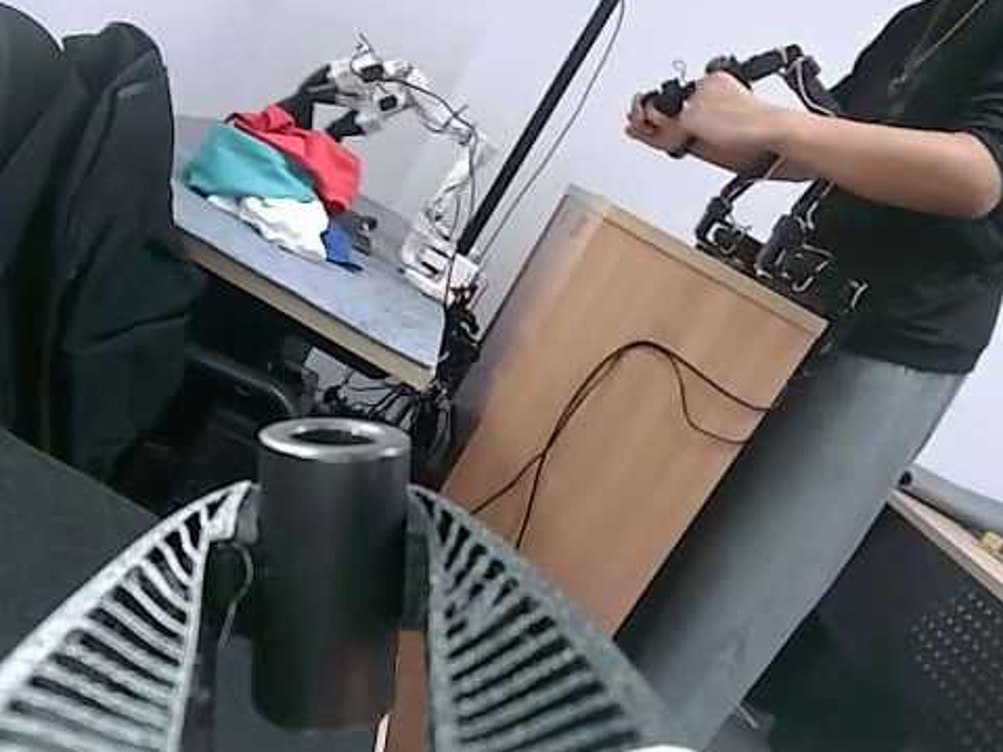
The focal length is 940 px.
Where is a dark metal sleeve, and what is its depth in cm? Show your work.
Pixel: (333, 476)
Endpoints: (260, 573), (402, 576)
Span in the image = √((402 − 260)² + (576 − 573)²) = 142 px
Physical span ≈ 1.9 cm
Depth = focal length × physical span / span in the image = 940 × 1.9 / 142 = 12.6 cm
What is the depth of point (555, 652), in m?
0.098
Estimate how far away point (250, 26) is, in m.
1.378
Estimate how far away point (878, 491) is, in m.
1.101
